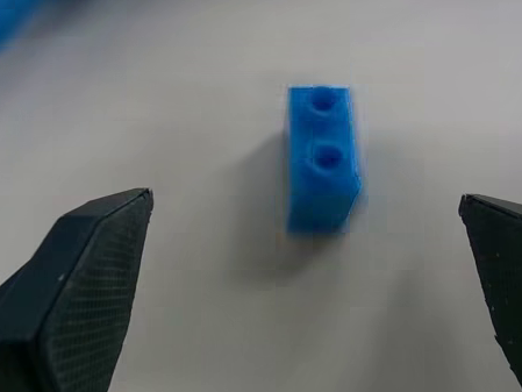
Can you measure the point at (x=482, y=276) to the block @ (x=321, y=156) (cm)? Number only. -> 4.1
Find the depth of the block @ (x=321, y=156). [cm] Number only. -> 10.3
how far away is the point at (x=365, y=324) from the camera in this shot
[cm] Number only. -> 10.2
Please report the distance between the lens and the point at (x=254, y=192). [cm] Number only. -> 12.3
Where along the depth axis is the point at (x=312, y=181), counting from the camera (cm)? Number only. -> 10.0
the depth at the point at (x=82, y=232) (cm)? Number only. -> 7.1
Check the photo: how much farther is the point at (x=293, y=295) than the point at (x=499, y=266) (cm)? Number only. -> 2.7
